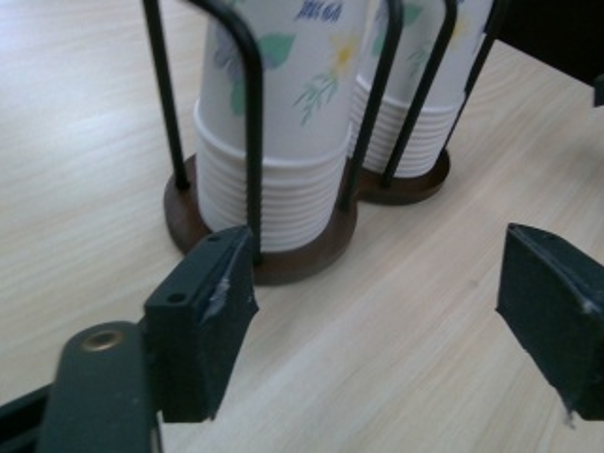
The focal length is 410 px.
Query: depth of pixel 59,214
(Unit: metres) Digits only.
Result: 0.221
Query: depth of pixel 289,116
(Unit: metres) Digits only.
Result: 0.159
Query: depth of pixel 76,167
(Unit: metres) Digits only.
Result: 0.246
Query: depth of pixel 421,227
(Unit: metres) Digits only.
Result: 0.254
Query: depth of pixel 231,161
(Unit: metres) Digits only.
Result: 0.178
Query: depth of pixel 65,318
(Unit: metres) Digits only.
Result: 0.183
